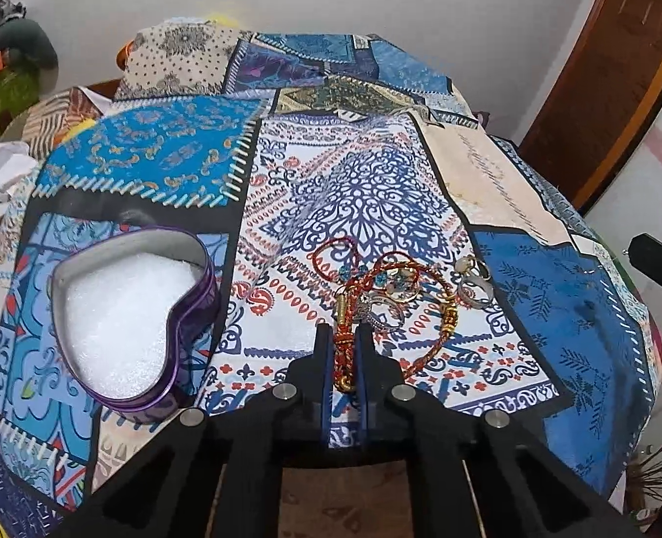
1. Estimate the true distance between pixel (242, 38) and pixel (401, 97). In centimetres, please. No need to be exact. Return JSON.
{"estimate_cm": 37}
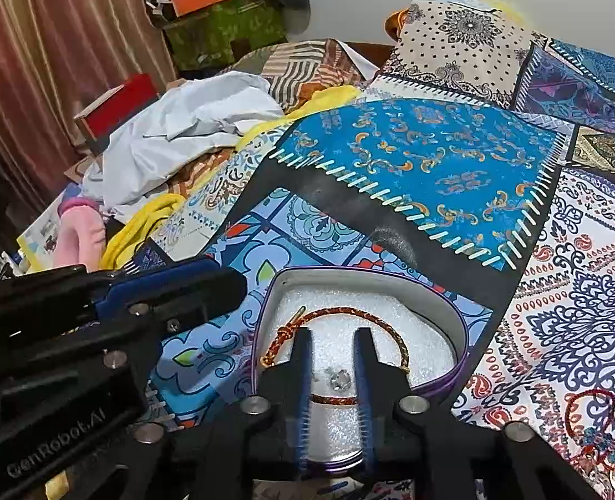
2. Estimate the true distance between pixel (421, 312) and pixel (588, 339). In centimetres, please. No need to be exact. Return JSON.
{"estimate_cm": 9}
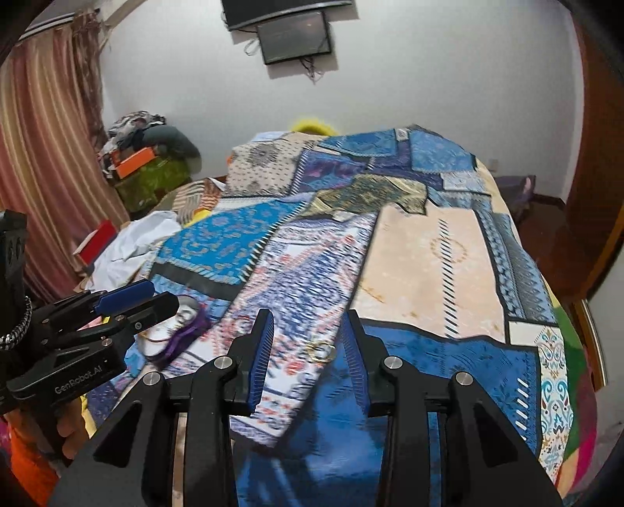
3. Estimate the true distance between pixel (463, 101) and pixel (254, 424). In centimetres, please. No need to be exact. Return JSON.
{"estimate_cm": 165}
